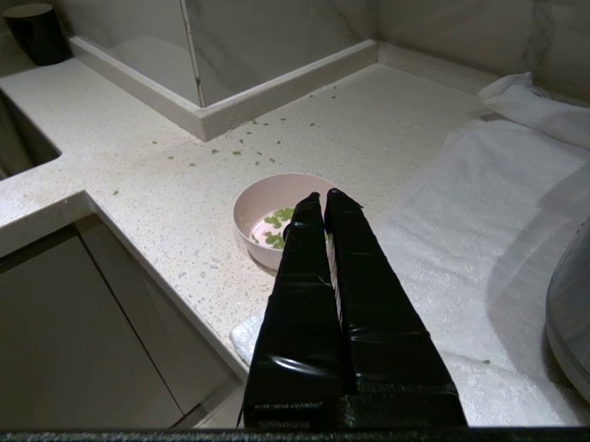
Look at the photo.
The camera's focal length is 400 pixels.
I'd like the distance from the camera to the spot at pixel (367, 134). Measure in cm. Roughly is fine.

The depth is 59 centimeters.

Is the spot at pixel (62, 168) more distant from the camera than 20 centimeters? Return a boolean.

True

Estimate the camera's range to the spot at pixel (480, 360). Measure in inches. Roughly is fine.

I'd say 12 inches.

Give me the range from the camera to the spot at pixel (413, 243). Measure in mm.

I'd estimate 417 millimeters.

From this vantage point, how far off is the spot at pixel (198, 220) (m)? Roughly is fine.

The spot at pixel (198, 220) sits about 0.46 meters away.

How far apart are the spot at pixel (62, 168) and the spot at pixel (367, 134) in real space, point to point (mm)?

Somewhere around 437 millimeters.

